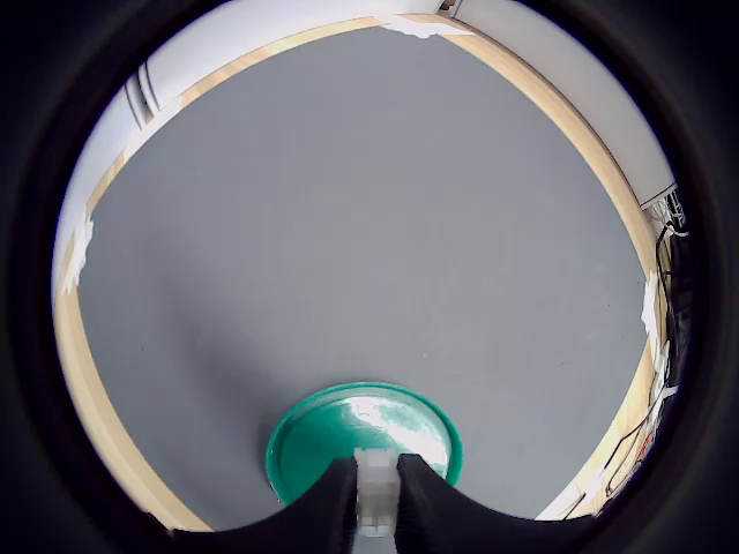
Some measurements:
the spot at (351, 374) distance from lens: 13.1 centimeters.
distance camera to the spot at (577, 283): 15.6 centimeters.
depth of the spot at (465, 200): 15.4 centimeters.
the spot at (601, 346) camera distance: 15.1 centimeters.
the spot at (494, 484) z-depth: 12.6 centimeters.
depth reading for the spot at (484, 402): 13.5 centimeters.
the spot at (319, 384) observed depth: 12.8 centimeters.
